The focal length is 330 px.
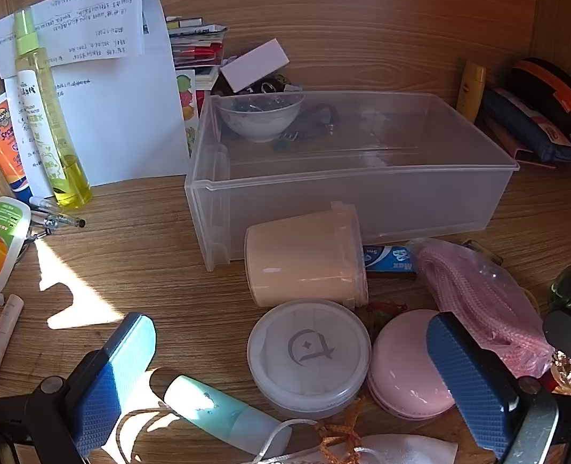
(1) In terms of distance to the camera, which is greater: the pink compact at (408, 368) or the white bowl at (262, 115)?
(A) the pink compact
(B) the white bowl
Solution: (B)
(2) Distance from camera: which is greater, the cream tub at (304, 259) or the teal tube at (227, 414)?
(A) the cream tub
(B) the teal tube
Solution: (A)
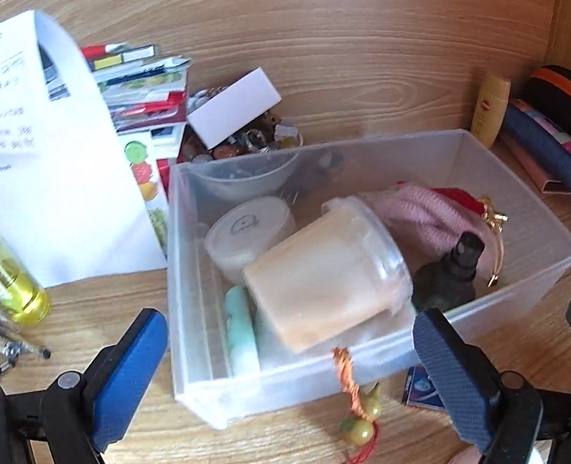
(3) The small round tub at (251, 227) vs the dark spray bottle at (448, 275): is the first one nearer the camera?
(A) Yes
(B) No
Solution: (B)
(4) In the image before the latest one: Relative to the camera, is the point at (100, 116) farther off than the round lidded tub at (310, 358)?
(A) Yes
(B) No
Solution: (A)
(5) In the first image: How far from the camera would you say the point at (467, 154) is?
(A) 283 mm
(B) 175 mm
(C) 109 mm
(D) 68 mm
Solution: (A)
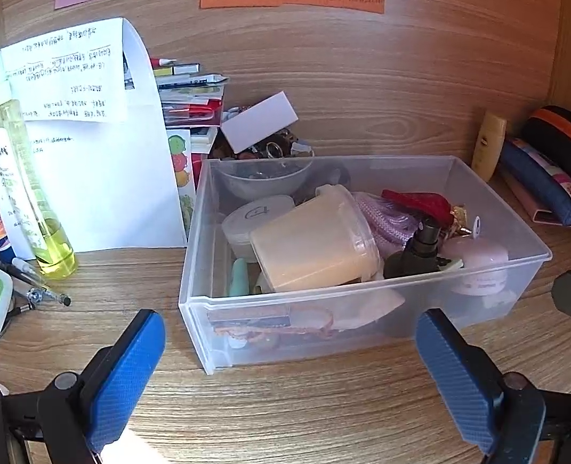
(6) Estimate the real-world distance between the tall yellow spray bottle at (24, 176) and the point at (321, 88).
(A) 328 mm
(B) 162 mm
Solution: (A)
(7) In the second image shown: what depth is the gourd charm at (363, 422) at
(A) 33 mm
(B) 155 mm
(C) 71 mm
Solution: (B)
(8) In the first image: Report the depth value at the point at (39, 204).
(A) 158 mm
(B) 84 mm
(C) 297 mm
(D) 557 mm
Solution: (C)
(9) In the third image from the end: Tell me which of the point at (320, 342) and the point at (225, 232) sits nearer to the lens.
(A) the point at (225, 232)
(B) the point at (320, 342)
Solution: (B)
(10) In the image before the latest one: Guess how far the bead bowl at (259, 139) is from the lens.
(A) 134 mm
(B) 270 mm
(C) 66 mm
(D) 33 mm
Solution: (B)
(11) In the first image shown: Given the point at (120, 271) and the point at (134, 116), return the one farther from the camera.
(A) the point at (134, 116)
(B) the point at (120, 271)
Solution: (A)
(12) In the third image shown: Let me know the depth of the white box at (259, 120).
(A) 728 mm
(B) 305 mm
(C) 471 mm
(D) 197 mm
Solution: (B)
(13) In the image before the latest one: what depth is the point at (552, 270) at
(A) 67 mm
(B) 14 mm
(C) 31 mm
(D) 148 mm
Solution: (D)
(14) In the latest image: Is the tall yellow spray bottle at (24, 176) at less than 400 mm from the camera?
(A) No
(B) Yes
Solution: (B)
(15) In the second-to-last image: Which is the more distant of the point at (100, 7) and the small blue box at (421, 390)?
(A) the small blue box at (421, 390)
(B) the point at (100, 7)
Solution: (B)
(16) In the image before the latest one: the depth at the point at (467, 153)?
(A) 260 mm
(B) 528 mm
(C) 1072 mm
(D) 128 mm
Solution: (A)
